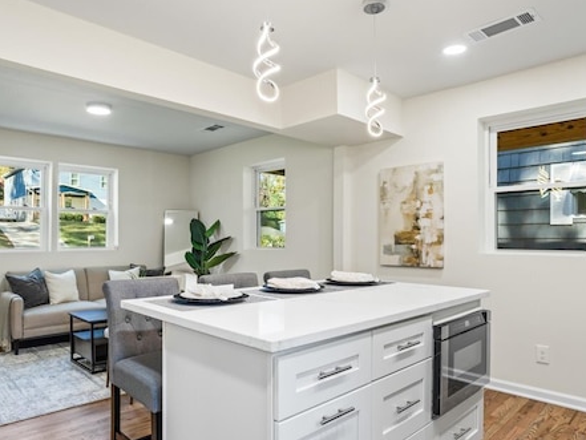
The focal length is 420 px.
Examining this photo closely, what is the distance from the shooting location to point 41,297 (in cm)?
466

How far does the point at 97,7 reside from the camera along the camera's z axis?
8.03ft

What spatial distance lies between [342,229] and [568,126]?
2.05 m

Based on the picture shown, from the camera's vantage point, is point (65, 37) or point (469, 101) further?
point (469, 101)

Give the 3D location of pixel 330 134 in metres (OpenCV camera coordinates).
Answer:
(0.34, -0.79, 3.98)

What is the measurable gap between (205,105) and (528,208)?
2727 mm

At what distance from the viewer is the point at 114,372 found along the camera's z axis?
6.51 feet

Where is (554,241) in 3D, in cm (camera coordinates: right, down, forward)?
(204, 17, 337)

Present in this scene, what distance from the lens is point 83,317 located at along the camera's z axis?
3802 millimetres

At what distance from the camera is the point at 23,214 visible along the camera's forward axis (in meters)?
5.13

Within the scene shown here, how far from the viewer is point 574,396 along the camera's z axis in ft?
10.2

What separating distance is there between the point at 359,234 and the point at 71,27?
119 inches

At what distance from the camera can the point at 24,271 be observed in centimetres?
495

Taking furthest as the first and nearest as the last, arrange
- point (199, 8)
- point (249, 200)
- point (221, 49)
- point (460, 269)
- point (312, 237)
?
point (249, 200) > point (312, 237) > point (460, 269) > point (221, 49) > point (199, 8)

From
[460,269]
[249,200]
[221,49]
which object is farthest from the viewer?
[249,200]

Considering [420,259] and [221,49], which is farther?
[420,259]

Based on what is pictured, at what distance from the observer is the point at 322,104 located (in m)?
3.46

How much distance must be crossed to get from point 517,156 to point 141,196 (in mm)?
4767

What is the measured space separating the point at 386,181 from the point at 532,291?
1.55m

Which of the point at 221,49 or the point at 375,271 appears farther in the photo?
the point at 375,271

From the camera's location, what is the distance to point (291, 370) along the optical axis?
129 centimetres

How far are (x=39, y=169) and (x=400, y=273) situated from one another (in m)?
4.60

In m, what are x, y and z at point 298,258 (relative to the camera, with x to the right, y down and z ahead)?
(0.06, 0.46, 4.91)
